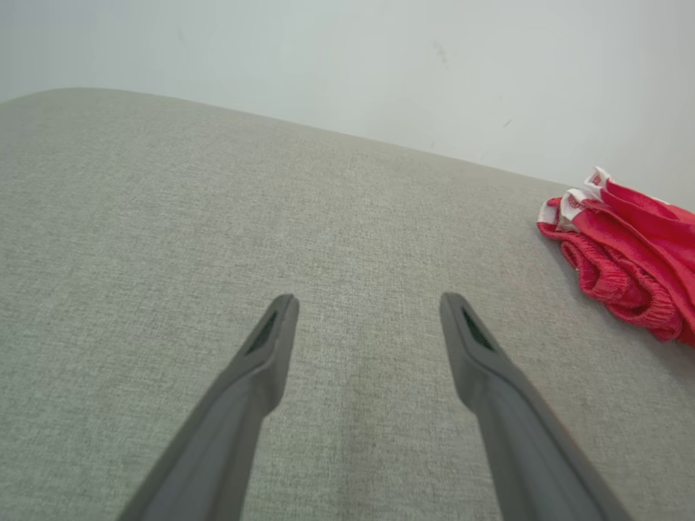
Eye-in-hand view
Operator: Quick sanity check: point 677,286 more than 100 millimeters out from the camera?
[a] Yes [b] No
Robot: a
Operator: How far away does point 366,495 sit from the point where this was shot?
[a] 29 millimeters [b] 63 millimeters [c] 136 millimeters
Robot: c
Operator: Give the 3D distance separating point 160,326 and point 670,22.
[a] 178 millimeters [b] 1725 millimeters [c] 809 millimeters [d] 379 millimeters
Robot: c
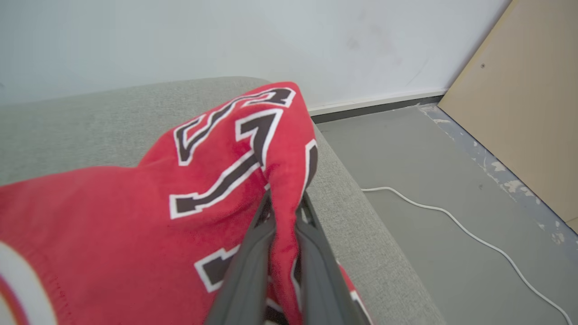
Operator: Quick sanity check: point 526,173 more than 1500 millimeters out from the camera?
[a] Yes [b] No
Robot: b
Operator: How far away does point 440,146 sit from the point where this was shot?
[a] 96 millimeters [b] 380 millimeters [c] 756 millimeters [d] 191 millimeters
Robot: c
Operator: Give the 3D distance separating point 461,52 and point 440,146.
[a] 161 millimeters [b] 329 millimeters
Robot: b
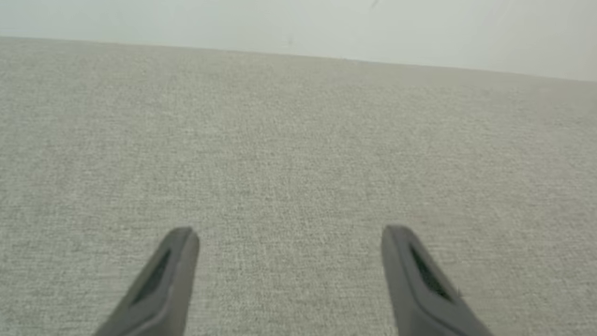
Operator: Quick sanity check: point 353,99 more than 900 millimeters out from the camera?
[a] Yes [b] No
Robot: b
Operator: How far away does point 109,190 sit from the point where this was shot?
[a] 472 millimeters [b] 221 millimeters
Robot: b
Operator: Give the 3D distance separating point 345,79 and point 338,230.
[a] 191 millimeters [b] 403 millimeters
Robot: a
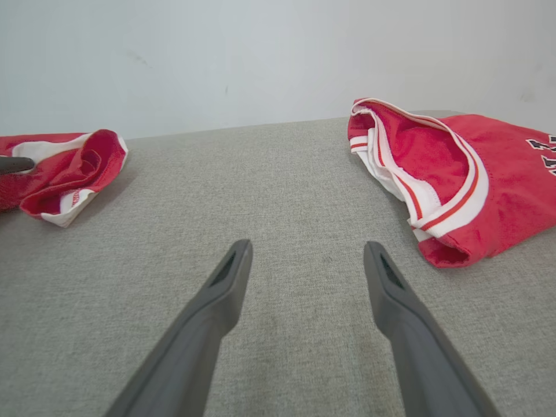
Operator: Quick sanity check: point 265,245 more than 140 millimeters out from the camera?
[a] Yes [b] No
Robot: a
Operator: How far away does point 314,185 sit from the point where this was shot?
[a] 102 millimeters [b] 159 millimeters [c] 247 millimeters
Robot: c
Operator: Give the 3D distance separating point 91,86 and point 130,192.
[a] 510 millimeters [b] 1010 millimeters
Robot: a
